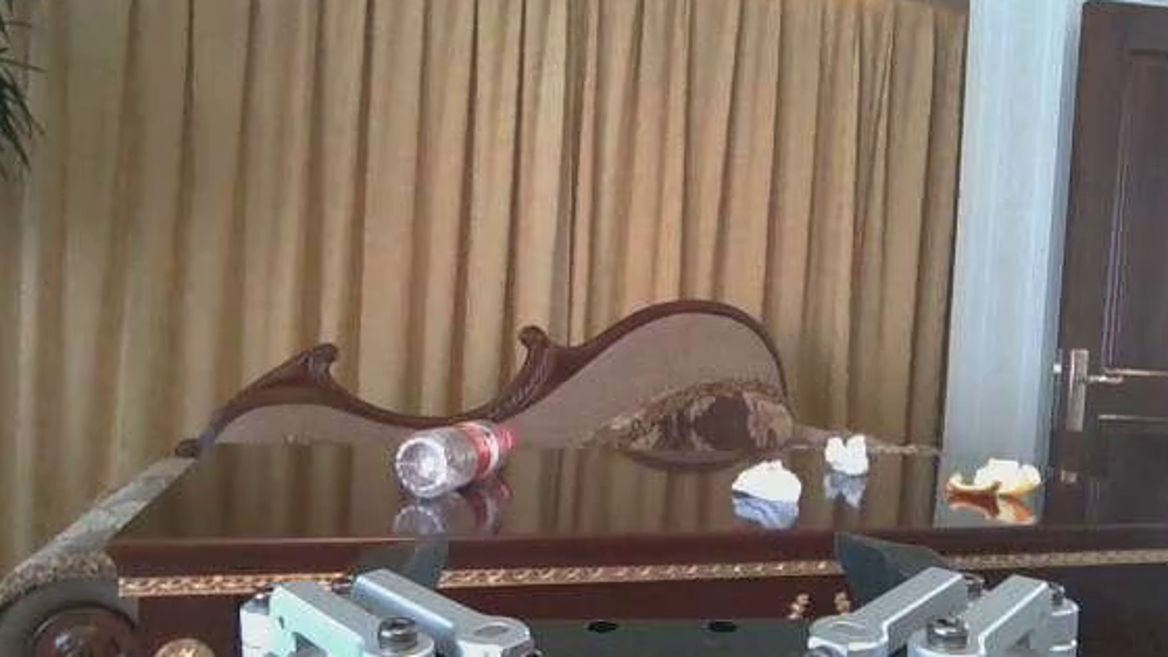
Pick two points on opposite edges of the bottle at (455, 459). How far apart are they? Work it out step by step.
Actual size: about 5.4 cm
Edges: (448, 429), (461, 484)
Apparent size = sqrt((461 - 448)^2 + (484 - 429)^2) = 57 px
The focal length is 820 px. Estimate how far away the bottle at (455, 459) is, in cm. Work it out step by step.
Distance from the camera = focal length * actual size / apparent size = 820 * 5.4 / 57 = 77.7 cm
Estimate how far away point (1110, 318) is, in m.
2.393
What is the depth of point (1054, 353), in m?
2.455
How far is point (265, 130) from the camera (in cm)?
256.8
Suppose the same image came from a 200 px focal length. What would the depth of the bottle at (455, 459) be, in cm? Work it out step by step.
Distance from the camera = focal length * actual size / apparent size = 200 * 5.4 / 57 = 18.9 cm
